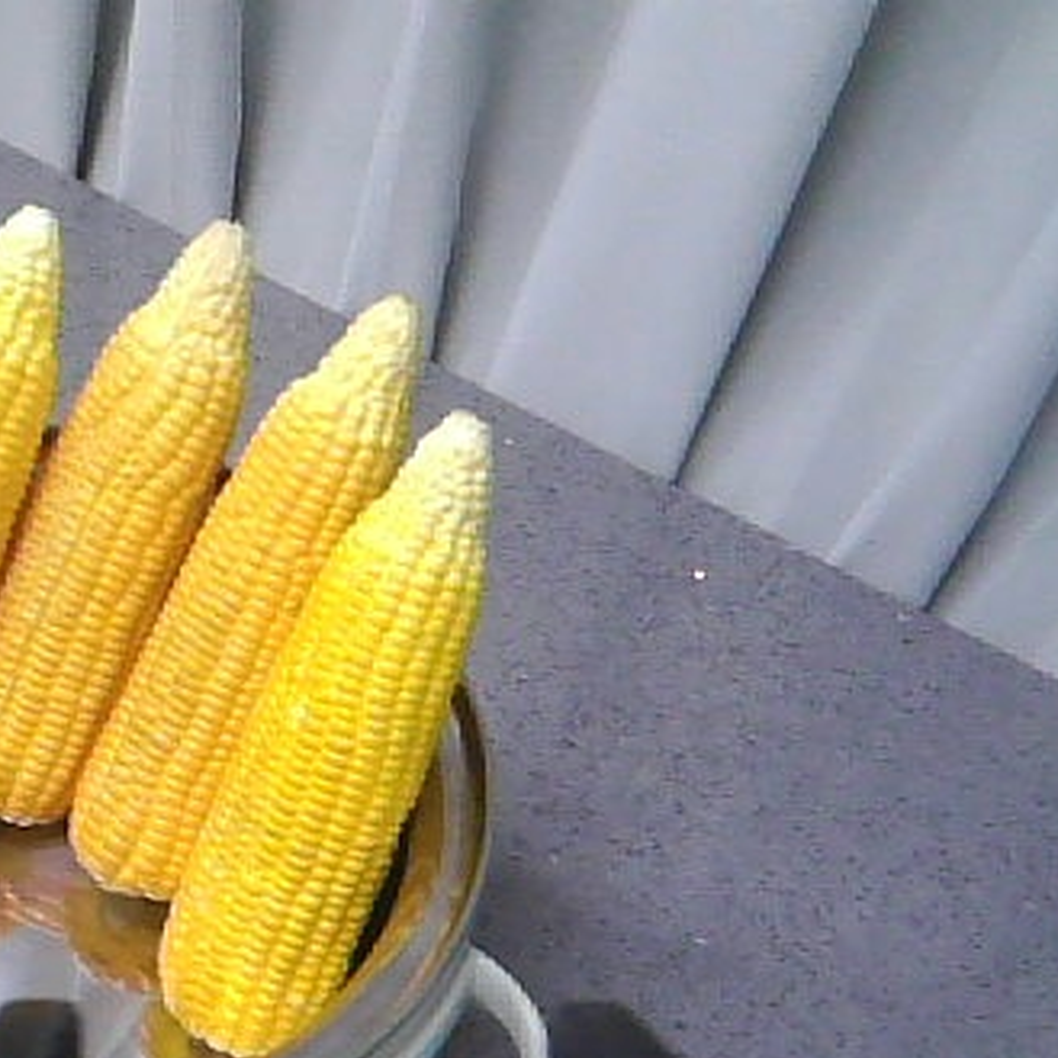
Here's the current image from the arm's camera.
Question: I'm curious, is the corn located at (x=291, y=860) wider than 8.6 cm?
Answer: no

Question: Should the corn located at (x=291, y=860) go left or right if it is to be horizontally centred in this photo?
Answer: right

